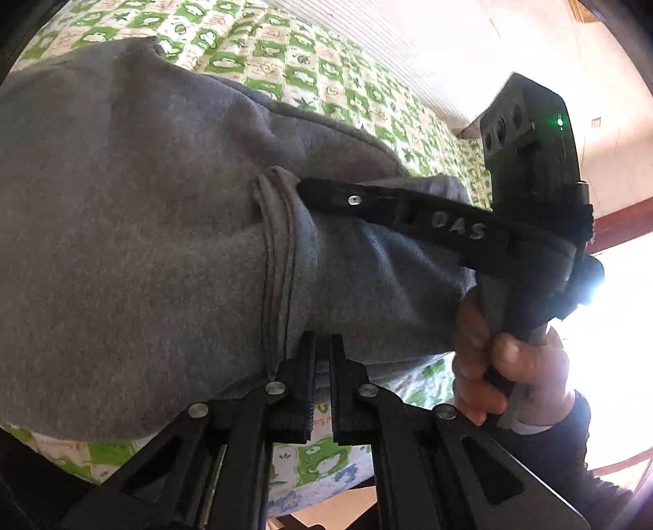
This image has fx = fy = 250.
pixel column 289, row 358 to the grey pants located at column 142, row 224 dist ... 3 in
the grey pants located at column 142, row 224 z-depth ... 3 in
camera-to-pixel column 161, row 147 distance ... 4 in
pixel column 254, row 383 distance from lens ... 4 in
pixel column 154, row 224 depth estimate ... 4 in
